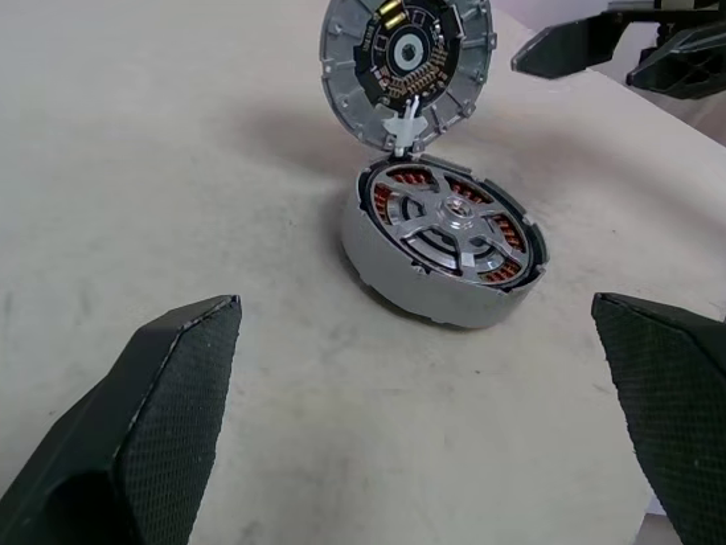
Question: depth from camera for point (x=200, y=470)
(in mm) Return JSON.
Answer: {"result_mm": 80}

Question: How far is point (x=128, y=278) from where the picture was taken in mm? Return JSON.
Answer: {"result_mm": 189}

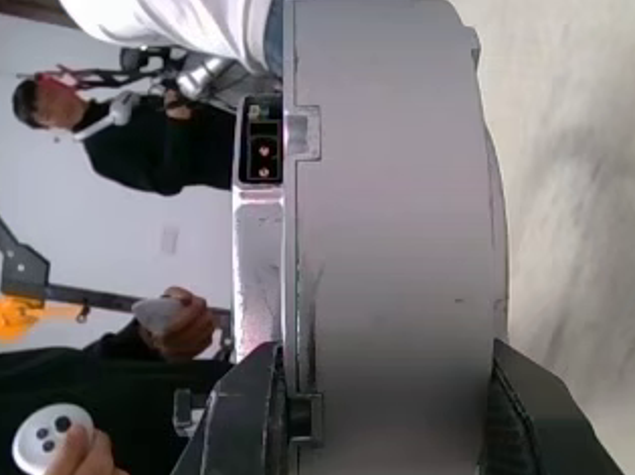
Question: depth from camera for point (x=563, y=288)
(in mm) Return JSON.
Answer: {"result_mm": 291}

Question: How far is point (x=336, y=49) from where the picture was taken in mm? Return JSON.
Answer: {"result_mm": 105}

